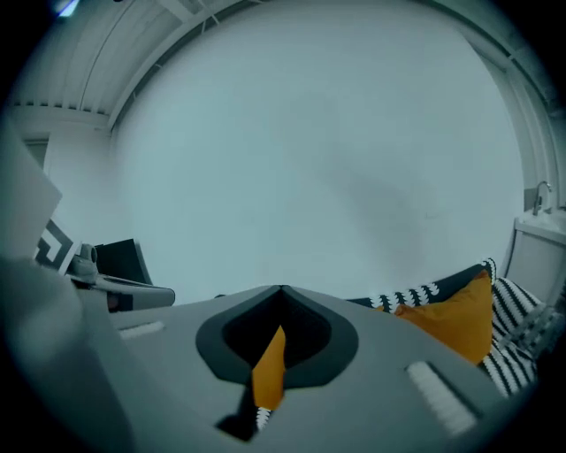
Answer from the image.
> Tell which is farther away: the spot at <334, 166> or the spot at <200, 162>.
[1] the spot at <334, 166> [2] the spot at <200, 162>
2
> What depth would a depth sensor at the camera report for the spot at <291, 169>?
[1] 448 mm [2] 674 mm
1
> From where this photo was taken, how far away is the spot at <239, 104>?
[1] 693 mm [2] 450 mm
2
